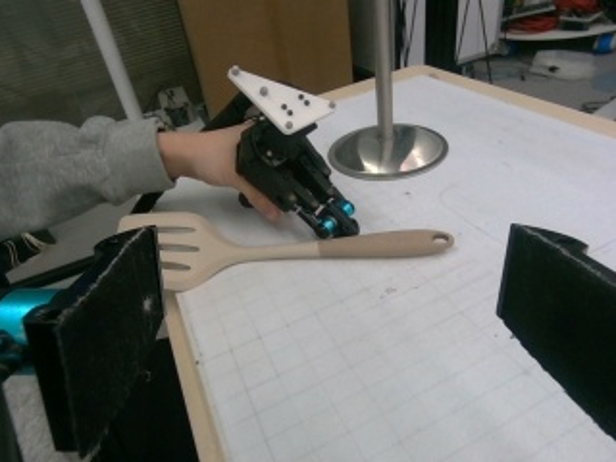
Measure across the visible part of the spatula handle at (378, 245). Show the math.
True size ≈ 11.5 cm
Endpoints: (320, 250), (453, 239)
Apparent size = sqrt((453 - 320)^2 + (250 - 239)^2) = 133 px
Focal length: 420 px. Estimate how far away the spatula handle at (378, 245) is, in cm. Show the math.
Distance from the camera = focal length * true size / apparent size = 420 * 11.5 / 133 = 36.3 cm
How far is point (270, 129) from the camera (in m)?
0.362
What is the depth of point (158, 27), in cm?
240.4
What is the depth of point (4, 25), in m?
2.222
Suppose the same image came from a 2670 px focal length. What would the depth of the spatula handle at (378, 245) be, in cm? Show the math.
Distance from the camera = focal length * true size / apparent size = 2670 * 11.5 / 133 = 230.9 cm
